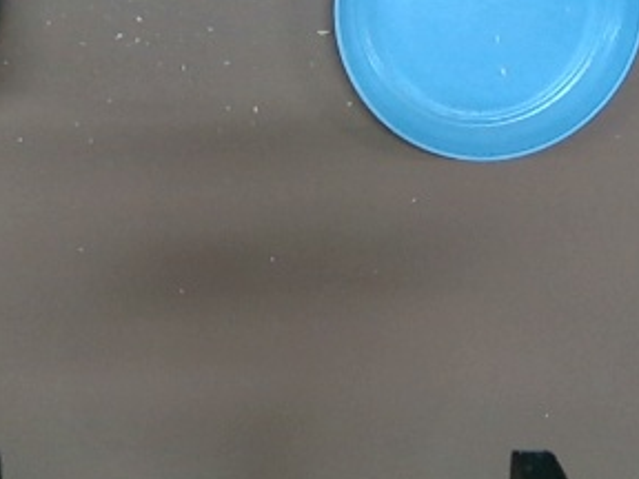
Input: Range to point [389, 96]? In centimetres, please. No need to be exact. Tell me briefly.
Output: Looks like 56cm.
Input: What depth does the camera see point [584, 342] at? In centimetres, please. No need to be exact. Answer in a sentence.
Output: Point [584, 342] sits about 64cm away.
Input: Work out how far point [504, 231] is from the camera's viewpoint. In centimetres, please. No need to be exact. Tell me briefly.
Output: Close to 61cm.
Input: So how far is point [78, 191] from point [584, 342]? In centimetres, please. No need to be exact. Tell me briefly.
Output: About 38cm, straight-line.
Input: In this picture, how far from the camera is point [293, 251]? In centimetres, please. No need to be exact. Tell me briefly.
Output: Approximately 61cm.
